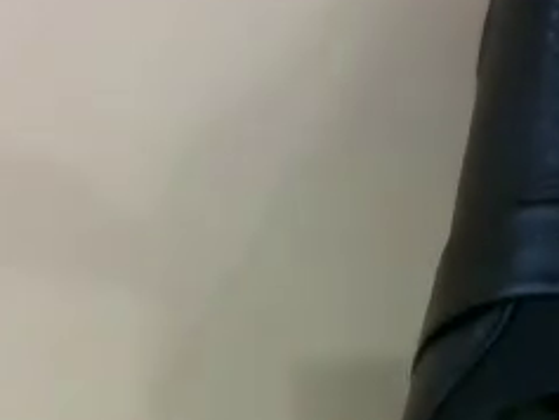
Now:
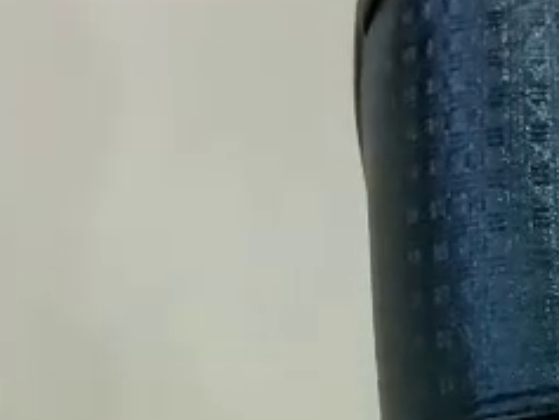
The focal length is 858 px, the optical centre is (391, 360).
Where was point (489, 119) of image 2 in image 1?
moved
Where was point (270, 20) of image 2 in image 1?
out of view
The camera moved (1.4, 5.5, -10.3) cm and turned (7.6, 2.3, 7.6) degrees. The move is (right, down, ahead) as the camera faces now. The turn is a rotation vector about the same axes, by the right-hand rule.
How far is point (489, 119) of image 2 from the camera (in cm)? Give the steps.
In image 1: it moved, so can't triangulate
Depth ≈ 10.1 cm
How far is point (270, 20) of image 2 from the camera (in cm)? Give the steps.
In image 1: out of view, so can't triangulate
Depth ≈ 33.5 cm
